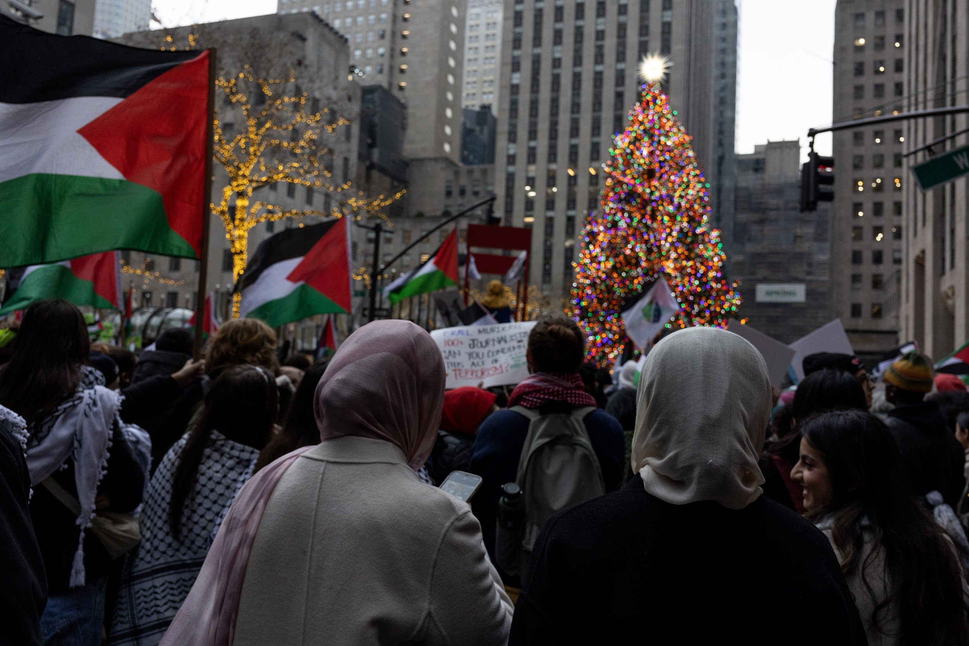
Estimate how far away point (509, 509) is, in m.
3.88
